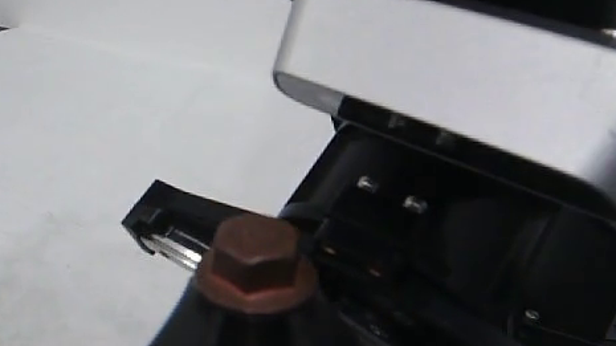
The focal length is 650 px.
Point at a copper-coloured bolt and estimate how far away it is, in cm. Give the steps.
Position in the image: (248, 296)
Opposite edges: (205, 252), (317, 280)
Span in the image = sqrt((317 - 205)^2 + (280 - 252)^2) = 115 px
Physical span: about 2.0 cm
Distance = focal length * physical span / span in the image = 650 * 2.0 / 115 = 11.3 cm
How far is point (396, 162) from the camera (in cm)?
17.3
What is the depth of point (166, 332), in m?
0.093
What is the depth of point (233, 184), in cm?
56.5
